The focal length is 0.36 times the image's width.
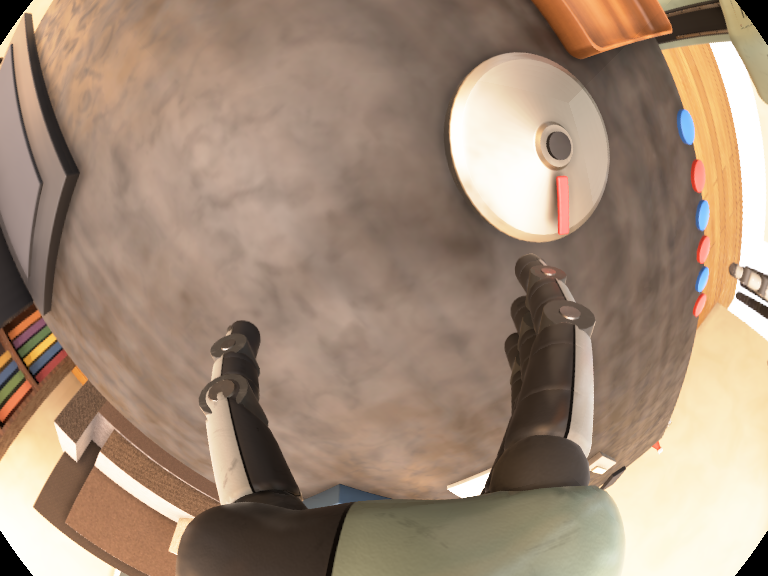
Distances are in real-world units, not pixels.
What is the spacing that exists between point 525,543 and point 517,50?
208mm

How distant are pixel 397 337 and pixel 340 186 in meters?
0.106

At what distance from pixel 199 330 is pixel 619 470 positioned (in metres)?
0.939

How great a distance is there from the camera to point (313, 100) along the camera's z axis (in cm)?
12.2

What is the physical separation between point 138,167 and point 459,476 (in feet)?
1.501

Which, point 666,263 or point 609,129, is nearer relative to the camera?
point 609,129

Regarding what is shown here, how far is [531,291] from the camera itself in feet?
0.310

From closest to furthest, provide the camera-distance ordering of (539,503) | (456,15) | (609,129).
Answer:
1. (539,503)
2. (456,15)
3. (609,129)

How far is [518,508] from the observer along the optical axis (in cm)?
2.5

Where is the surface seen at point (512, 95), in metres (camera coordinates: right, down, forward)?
(0.068, -0.102, 0.109)

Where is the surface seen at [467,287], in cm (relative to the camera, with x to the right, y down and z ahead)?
(5.5, 0.0, 17.4)

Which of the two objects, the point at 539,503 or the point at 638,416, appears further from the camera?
the point at 638,416

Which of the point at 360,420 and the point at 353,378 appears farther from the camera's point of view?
the point at 360,420

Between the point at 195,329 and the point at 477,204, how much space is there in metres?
0.219

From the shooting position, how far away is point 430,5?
0.097 meters

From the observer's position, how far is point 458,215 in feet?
0.504

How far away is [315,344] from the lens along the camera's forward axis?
0.614 ft

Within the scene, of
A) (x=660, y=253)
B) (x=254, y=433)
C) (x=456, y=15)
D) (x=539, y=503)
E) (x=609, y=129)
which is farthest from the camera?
(x=660, y=253)

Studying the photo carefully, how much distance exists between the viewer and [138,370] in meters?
0.199

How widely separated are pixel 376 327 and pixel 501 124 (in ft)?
0.480

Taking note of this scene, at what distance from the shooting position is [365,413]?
0.722ft

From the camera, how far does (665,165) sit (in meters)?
0.133

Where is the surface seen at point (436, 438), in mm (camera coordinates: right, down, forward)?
(53, 151, 243)
